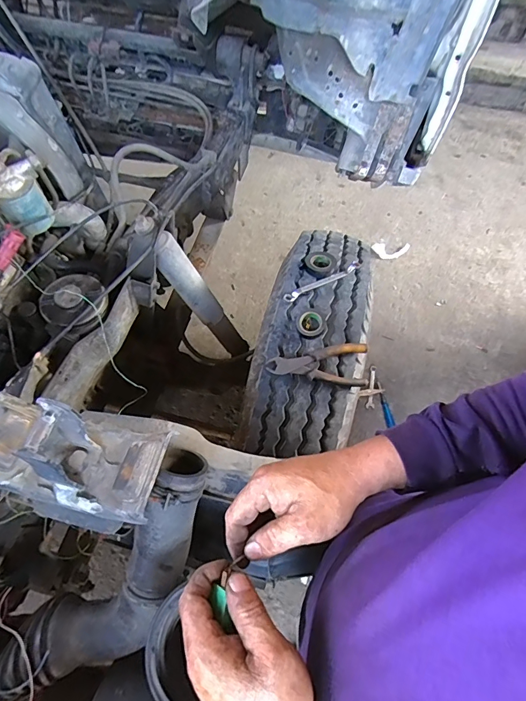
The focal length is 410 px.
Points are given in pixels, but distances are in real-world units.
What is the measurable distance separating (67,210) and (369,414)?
1.043 meters

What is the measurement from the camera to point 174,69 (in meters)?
1.176

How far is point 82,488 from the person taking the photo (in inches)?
17.67

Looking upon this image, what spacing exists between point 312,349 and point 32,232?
1.807 ft

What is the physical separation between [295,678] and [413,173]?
2.883 feet

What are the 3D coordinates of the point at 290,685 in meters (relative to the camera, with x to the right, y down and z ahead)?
(0.019, 0.225, 0.272)

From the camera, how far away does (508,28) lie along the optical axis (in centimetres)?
185.9

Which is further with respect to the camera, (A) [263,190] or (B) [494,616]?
(A) [263,190]

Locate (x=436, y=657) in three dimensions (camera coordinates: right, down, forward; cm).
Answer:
(9.8, 17.3, 22.8)

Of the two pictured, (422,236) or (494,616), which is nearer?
(494,616)

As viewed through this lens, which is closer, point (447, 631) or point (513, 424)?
point (447, 631)

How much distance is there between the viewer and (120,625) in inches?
21.78

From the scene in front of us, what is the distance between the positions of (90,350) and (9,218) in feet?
0.861

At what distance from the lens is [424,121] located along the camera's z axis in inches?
32.02

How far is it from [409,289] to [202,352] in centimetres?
82.8

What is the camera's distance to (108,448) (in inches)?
18.74

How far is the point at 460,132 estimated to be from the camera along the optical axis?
1.895 metres

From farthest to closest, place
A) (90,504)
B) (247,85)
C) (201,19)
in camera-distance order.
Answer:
(247,85) > (201,19) > (90,504)

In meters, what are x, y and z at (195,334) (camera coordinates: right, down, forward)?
(-0.241, -0.057, 1.453)

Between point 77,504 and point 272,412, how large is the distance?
1.093 ft

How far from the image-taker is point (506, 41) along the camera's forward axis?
6.161 ft

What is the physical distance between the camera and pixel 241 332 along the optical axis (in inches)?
58.39

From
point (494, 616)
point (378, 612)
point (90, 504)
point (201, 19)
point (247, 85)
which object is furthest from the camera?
point (247, 85)
